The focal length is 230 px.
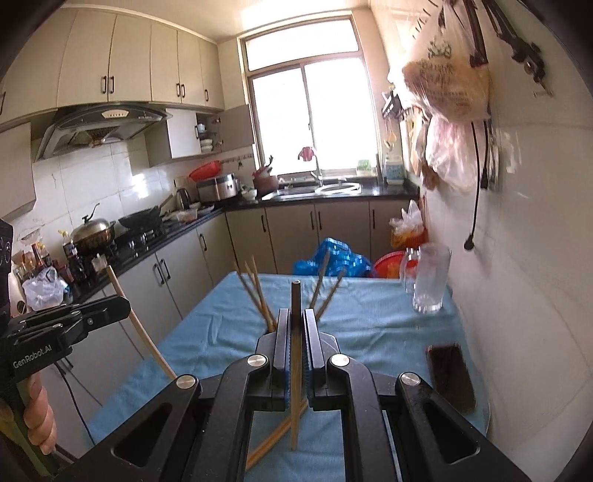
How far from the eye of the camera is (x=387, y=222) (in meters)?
1.40

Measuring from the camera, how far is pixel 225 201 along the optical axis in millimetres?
1770

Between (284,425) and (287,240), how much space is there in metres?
1.45

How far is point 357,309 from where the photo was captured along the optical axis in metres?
0.53

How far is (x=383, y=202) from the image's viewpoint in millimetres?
1354

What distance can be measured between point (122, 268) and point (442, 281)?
4.123ft

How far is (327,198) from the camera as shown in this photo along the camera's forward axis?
1.46m

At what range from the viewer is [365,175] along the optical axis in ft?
5.95

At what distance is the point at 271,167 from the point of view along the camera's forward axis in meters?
1.83

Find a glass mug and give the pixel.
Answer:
(430, 278)

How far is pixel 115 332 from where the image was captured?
81.1 centimetres

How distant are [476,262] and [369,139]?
1.59 m

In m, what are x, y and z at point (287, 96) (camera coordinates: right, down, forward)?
(-0.049, -1.500, 1.766)

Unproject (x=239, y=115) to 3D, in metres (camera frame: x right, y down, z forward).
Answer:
(-0.508, -1.360, 1.851)

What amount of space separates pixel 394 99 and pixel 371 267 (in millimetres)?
1014

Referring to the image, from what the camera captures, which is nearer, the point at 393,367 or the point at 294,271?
the point at 393,367

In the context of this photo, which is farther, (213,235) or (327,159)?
(327,159)

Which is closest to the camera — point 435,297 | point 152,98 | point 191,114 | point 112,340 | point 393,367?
point 393,367

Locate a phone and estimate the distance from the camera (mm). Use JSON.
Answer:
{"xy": [450, 375], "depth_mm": 296}
